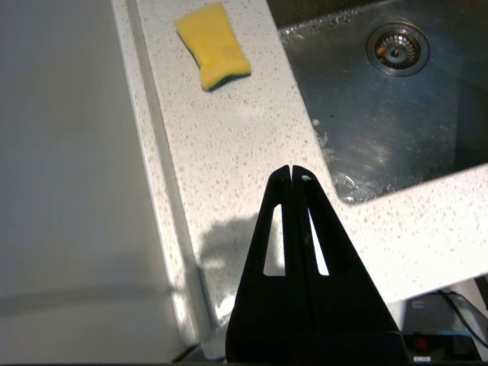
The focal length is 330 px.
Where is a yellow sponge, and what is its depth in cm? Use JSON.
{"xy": [205, 31], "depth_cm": 35.3}
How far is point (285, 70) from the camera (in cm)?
35.5
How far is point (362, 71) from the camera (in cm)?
61.1
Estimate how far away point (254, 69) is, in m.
0.36
